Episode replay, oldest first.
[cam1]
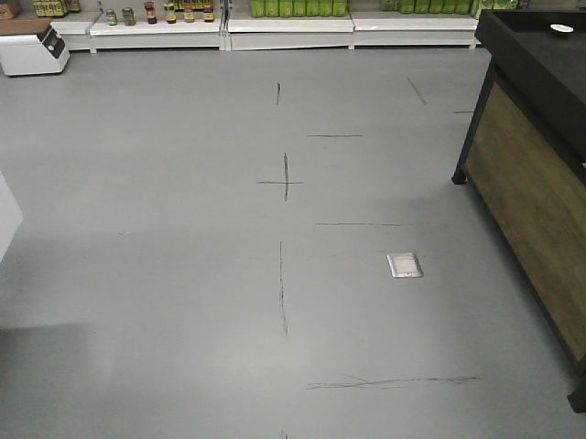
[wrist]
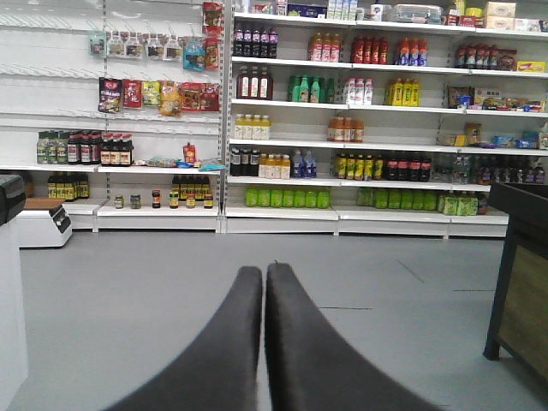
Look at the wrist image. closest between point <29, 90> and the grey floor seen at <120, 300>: The grey floor seen at <120, 300>
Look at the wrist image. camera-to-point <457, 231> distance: 11.0 feet
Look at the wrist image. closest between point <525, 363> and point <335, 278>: Point <525, 363>
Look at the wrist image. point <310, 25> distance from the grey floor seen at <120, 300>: 7.5 feet
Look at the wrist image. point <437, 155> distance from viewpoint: 11.7 feet
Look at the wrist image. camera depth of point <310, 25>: 10.3 feet
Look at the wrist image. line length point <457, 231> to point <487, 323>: 4.6 feet
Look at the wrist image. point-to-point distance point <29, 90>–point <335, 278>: 8.6 feet
